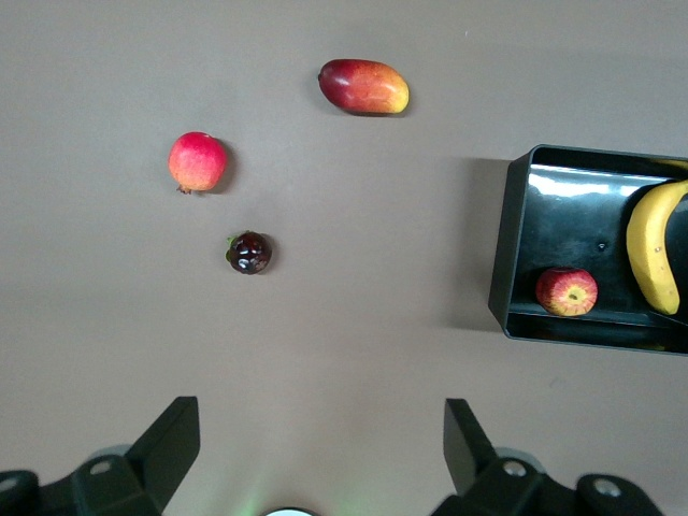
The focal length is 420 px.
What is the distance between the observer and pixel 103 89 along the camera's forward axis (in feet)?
1.975

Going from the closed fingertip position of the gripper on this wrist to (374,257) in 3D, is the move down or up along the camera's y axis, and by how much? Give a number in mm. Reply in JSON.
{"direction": "up", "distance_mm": 70}

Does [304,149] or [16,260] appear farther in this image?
[16,260]

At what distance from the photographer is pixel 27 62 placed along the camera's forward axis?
0.601 m

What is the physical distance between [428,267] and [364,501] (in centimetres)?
40.5

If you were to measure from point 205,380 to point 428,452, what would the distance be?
375 millimetres

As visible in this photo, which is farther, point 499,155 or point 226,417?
point 226,417

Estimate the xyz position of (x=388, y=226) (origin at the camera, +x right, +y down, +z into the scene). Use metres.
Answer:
(0.061, -0.053, 0.615)

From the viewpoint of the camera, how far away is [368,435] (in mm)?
667

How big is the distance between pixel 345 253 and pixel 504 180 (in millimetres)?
253

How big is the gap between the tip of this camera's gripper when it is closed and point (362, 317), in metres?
0.475

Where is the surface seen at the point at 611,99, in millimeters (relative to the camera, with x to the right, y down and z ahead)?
(367, -227, 574)

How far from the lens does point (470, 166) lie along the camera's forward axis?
0.597 m

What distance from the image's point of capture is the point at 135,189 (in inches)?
24.52

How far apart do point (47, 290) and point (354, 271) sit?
486mm

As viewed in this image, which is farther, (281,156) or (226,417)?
(226,417)

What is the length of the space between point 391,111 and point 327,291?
0.900 feet

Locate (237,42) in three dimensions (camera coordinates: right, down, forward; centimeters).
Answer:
(-15.6, -31.1, 58.4)

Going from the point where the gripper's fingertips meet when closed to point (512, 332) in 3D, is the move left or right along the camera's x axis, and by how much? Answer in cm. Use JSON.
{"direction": "right", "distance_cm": 22.8}

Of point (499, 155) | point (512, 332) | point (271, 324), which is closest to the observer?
point (512, 332)

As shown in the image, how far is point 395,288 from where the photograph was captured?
2.061 ft

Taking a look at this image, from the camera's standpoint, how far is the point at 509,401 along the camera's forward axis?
64.8 cm

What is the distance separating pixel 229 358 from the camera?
658mm

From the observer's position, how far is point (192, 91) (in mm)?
597

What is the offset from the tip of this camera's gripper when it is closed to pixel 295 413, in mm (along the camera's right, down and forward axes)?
(-74, 180, 503)

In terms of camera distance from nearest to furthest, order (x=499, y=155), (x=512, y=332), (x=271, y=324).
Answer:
(x=512, y=332) → (x=499, y=155) → (x=271, y=324)

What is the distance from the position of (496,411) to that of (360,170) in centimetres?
42.7
